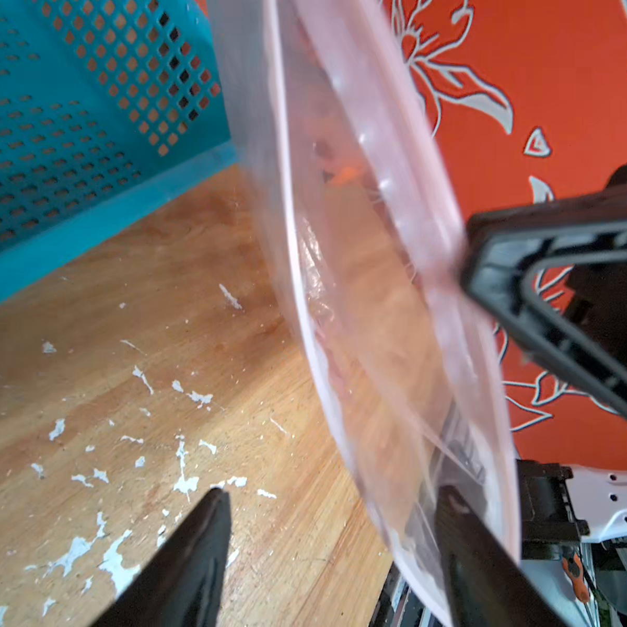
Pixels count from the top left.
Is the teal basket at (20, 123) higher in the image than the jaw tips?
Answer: Yes.
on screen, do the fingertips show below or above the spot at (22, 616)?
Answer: Above.
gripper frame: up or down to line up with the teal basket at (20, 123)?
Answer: Up.
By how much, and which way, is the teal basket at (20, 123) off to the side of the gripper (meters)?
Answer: 0.211 meters left.
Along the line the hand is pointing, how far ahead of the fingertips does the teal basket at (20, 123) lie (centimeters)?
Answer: 20.1 centimeters.
